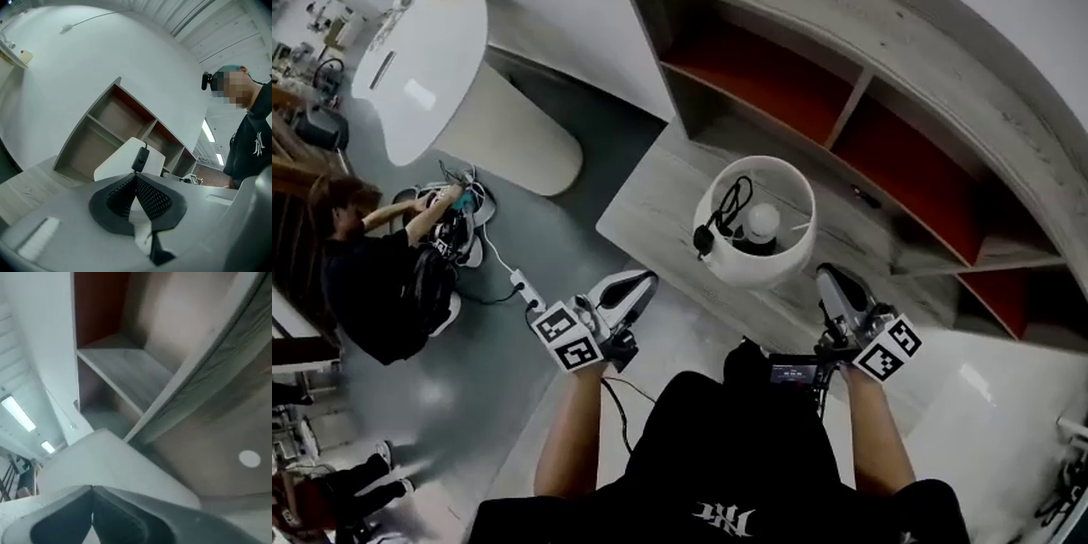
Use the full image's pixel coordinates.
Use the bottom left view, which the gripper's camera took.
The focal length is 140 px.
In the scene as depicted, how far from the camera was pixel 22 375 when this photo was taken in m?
1.773

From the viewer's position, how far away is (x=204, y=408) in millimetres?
303

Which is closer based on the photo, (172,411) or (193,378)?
(193,378)

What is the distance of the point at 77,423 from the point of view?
1336mm

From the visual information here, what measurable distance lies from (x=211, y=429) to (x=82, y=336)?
0.342m

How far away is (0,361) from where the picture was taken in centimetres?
130.9

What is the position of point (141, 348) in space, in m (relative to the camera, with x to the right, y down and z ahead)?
(0.018, -0.138, 0.323)

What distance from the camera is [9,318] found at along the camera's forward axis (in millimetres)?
1074

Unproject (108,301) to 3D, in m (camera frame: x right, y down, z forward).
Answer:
(-0.042, -0.213, 0.243)

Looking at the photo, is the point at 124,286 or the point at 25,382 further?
the point at 25,382

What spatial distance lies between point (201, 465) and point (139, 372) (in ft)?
1.043

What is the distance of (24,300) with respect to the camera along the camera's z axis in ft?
2.031

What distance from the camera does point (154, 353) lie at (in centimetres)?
31.1

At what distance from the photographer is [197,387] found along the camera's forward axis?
277 millimetres

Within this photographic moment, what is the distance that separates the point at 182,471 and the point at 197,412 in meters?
0.259

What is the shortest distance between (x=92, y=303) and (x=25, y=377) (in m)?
2.414

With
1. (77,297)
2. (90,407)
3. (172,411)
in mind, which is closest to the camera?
(77,297)

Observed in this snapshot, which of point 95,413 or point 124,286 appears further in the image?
point 95,413

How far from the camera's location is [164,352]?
29.4cm

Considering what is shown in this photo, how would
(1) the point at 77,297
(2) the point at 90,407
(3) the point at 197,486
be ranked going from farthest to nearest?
(2) the point at 90,407 > (3) the point at 197,486 > (1) the point at 77,297

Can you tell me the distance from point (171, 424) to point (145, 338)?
0.720ft

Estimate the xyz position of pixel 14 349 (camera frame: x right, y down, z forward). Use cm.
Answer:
(-158.7, -86.5, 138.3)

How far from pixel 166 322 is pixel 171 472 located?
489mm
